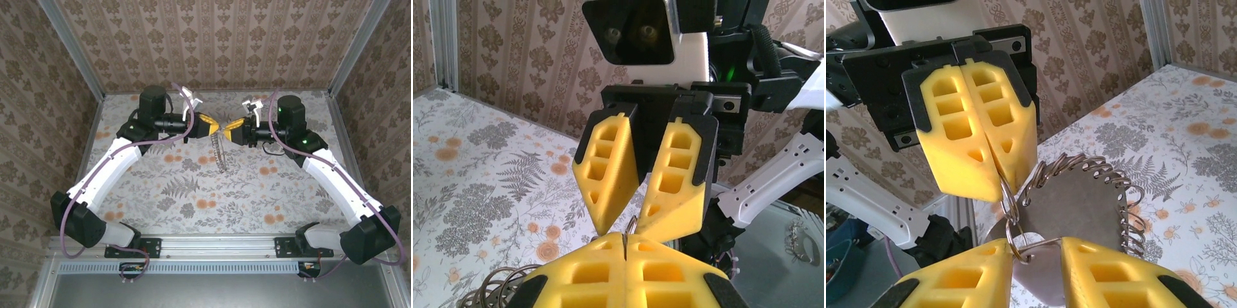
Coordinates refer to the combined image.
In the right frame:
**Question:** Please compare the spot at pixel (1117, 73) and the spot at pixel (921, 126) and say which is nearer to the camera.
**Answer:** The spot at pixel (921, 126).

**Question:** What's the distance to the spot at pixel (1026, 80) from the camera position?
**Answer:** 16.6 cm from the camera.

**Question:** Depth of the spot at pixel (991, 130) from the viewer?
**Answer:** The camera is 10.2 cm from the spot at pixel (991, 130).

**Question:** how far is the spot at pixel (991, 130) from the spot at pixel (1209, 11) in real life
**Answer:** Estimated: 71.7 cm.

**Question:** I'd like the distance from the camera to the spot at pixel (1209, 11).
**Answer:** 57.8 cm.

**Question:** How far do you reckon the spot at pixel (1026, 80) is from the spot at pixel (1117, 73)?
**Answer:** Roughly 71.4 cm.

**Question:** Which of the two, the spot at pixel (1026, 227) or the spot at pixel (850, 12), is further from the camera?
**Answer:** The spot at pixel (850, 12) is farther.

